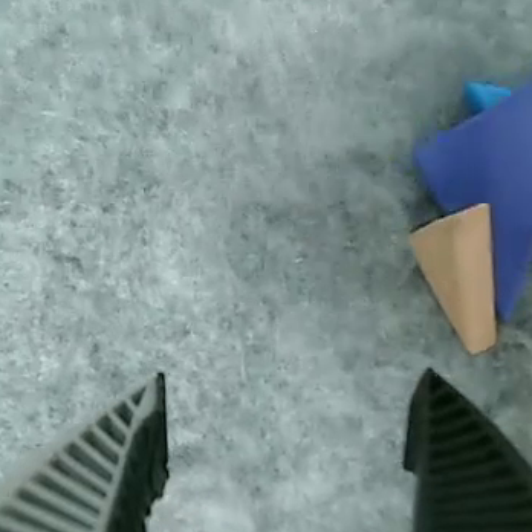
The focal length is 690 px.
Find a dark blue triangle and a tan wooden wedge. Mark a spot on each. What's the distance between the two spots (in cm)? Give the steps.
Dark blue triangle: at (509, 162), depth ~ 15.3 cm
Tan wooden wedge: at (459, 269), depth ~ 15.5 cm
Gap across the image ~ 2.6 cm
Depth gap = 15.5 - 15.3 = 0.2 cm
Total distance = sqrt(gap across the image**2 + depth gap**2) = sqrt(2.6**2 + 0.2**2) = 2.6 cm
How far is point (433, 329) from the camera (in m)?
0.172
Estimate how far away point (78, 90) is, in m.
0.168
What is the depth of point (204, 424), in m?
0.174
